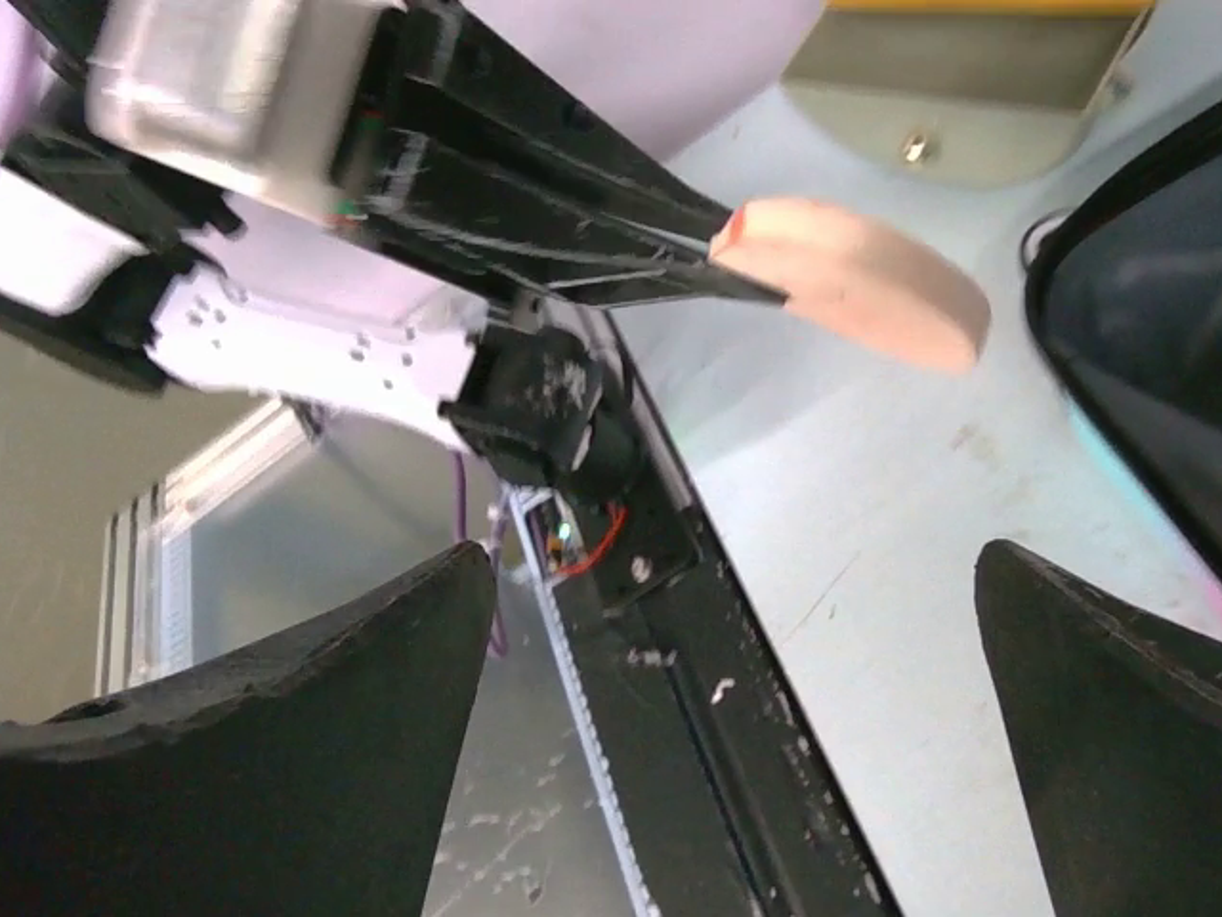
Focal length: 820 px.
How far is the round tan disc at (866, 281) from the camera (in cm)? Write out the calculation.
Real size ≈ 8.1 cm
Opposite edges: (731, 218), (983, 336)
Apparent size = √((983 - 731)² + (336 - 218)²) = 278 px
Distance = focal length × real size / apparent size = 820 × 8.1 / 278 = 23.9 cm
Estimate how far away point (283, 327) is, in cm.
47.3
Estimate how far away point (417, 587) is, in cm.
11.7
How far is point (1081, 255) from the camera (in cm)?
39.2
